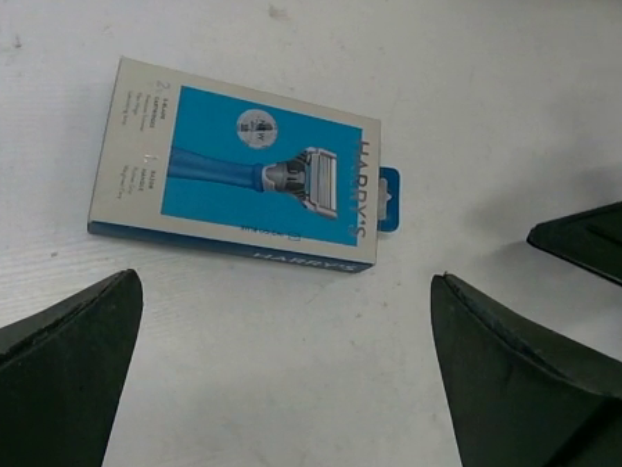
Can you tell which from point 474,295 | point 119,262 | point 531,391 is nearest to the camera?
point 531,391

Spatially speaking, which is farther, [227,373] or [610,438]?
[227,373]

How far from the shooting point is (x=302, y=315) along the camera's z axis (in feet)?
1.268

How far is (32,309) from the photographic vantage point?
327 mm

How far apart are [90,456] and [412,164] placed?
0.372m

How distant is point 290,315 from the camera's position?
38.4 centimetres

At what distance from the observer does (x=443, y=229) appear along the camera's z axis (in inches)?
17.52

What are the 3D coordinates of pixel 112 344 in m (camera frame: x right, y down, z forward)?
(-0.046, 0.026, 0.127)

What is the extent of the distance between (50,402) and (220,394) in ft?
0.883

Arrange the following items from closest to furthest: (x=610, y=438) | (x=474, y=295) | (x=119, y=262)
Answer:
(x=610, y=438) < (x=474, y=295) < (x=119, y=262)

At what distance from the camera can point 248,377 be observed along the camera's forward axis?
0.364 m

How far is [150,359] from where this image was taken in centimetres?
34.5

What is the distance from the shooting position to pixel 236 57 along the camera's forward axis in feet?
1.351

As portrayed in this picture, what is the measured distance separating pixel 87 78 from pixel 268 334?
0.215 meters

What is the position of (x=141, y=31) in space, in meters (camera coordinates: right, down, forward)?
(-0.123, -0.147, 0.389)

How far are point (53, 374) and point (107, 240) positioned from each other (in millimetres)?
268

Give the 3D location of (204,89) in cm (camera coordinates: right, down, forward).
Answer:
(-7.1, -9.6, 36.1)

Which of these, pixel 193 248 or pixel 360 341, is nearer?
pixel 193 248

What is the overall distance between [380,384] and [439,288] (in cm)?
27.2

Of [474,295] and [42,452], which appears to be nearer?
[42,452]

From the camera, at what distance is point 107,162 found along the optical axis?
0.327m

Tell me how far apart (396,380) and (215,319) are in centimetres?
14.1

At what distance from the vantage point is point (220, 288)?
37.0 cm
